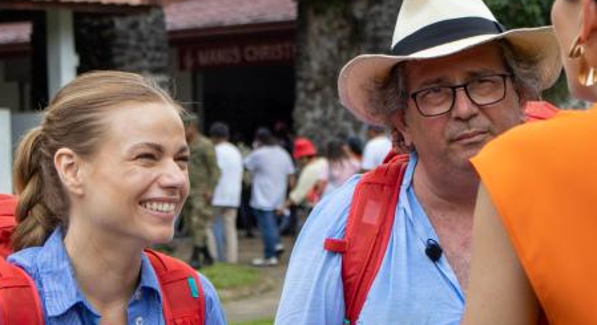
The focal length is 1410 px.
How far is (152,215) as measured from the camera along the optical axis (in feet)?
9.54

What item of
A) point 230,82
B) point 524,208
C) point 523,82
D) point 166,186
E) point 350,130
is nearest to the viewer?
point 524,208

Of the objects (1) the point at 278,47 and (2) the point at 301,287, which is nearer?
(2) the point at 301,287

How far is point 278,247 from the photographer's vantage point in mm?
17246

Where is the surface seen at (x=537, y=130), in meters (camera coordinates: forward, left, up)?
(1.83, -0.31, 0.04)

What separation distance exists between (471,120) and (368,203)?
0.32m

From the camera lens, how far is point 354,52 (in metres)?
22.2

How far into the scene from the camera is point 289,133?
89.3ft

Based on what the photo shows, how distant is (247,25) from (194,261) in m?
9.23

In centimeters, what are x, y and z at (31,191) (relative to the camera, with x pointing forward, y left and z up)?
(307, 58, -6)

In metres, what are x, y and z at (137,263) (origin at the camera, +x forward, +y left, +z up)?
(2.99, 0.34, -0.21)

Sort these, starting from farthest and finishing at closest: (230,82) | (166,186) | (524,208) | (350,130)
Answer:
(230,82)
(350,130)
(166,186)
(524,208)

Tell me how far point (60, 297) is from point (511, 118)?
1181 mm

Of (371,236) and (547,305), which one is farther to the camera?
(371,236)

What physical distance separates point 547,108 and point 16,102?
1036 inches

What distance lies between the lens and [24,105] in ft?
92.3

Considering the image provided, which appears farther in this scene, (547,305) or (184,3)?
(184,3)

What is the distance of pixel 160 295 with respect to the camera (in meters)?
3.00

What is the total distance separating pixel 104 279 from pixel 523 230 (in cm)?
136

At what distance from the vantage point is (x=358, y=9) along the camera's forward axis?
21970mm

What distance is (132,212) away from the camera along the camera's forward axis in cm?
291

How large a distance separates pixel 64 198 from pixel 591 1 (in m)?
1.47

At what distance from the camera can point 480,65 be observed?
11.1 ft
